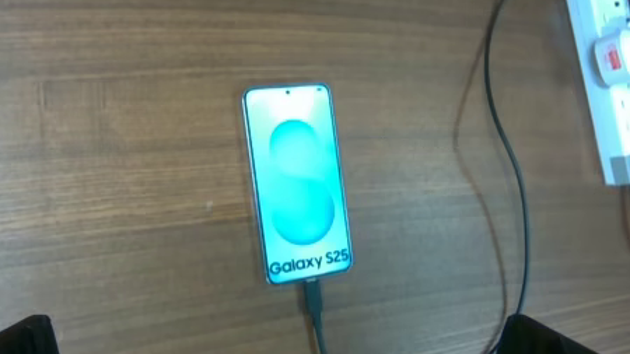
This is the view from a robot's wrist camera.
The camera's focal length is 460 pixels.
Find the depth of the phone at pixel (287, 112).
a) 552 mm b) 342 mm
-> b
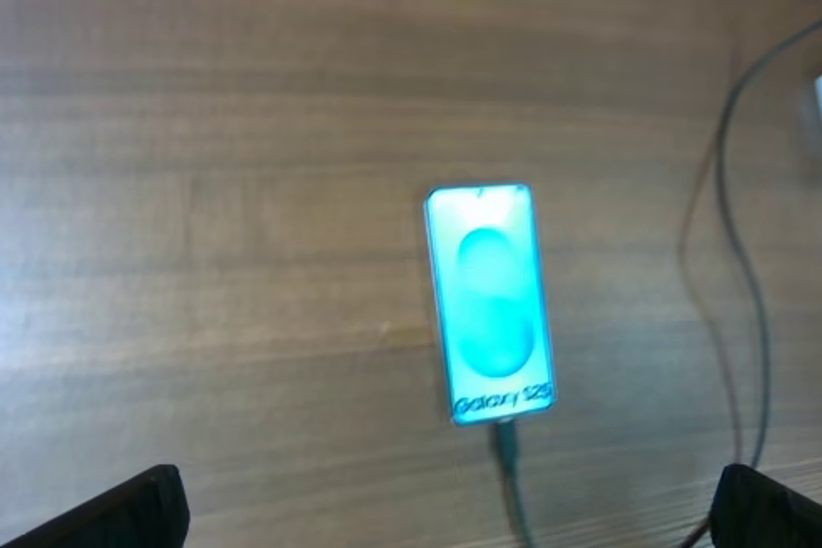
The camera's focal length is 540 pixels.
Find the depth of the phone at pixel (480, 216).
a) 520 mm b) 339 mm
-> b
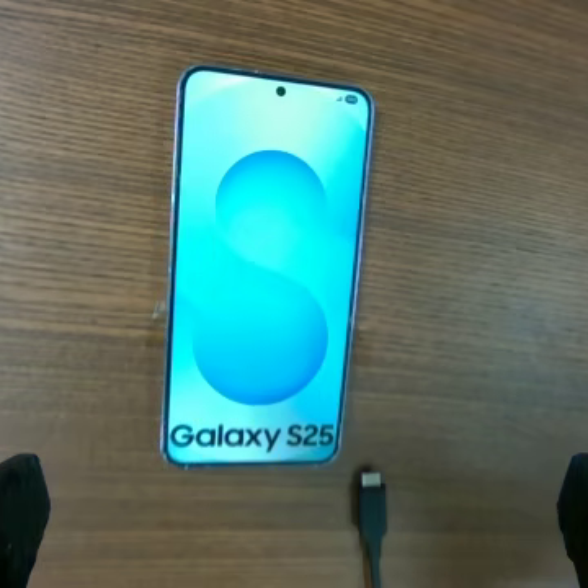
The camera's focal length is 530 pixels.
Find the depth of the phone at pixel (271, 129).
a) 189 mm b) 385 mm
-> a
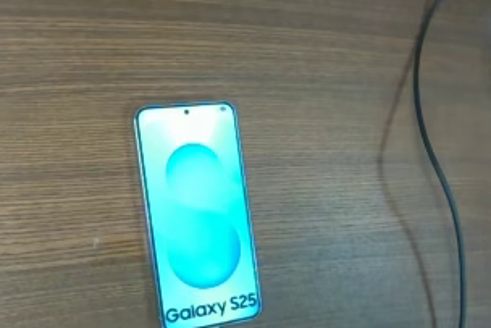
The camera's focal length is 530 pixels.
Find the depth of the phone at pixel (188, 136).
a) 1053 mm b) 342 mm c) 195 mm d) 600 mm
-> b
